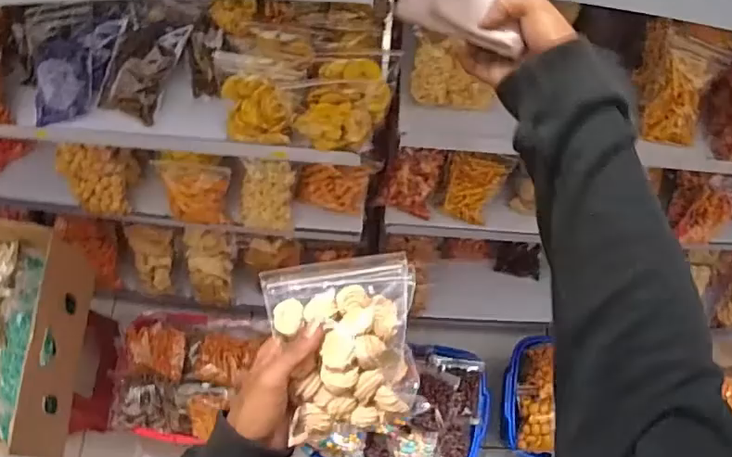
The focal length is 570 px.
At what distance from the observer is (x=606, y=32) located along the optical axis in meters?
0.829

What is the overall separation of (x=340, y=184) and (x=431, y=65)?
326 millimetres

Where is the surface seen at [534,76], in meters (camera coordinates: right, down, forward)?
(0.131, -0.115, 0.417)

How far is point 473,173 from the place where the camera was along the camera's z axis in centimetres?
100.4

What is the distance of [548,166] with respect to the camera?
0.421m

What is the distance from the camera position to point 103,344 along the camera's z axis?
1.334 meters

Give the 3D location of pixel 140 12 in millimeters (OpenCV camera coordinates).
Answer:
(-345, -328, 779)

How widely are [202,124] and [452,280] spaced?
0.872 m

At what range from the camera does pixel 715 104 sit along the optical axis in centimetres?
79.9

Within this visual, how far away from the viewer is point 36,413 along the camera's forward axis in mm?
817

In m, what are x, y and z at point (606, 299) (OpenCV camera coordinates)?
(0.176, 0.055, 0.391)

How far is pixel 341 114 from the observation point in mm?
700

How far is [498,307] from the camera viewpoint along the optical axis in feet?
4.999

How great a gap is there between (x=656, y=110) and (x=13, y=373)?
1.146m

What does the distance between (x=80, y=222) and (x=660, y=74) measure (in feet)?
4.218

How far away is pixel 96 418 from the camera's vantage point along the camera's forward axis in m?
1.360
